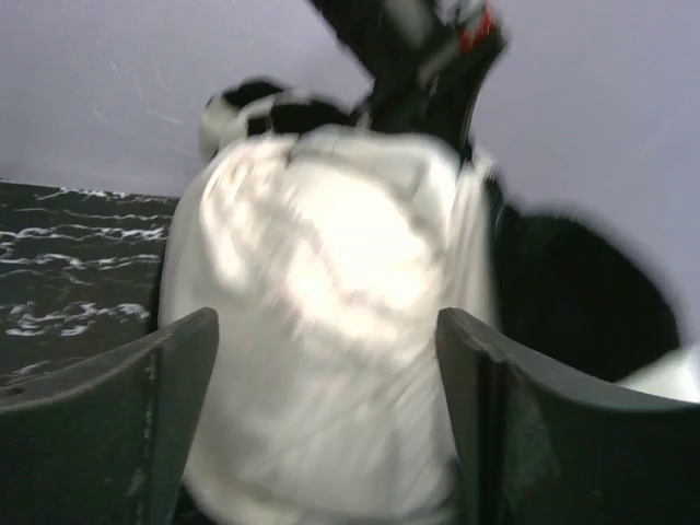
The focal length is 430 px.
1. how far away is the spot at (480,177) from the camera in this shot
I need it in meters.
0.265
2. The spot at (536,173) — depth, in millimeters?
687
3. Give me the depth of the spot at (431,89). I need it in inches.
9.9
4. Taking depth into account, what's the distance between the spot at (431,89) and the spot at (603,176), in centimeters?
47.4
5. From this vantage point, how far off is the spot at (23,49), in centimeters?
56.7
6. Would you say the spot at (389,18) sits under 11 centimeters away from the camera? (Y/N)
N
